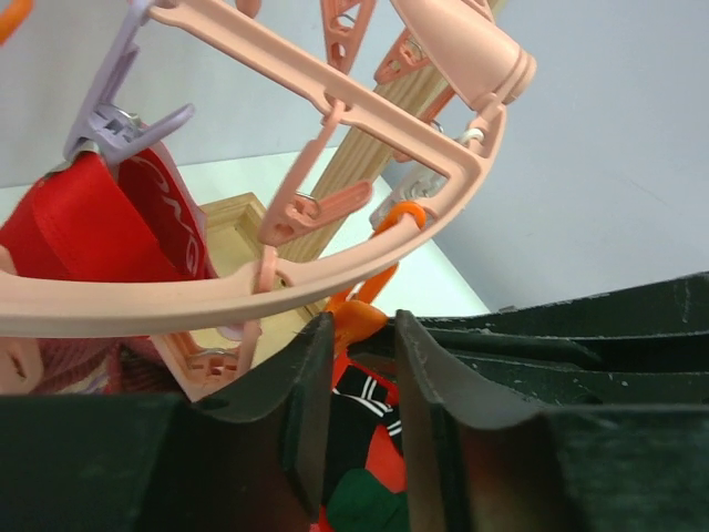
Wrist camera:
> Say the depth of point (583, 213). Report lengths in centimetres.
68.2 centimeters, roughly.
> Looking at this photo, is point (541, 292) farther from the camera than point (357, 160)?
yes
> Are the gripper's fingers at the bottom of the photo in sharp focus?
No, the dark fingers at the bottom look blurry.
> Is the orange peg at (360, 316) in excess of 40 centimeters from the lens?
no
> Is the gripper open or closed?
Partly open
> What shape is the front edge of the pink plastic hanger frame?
It is a long, smoothly curved bar with a rounded corner.
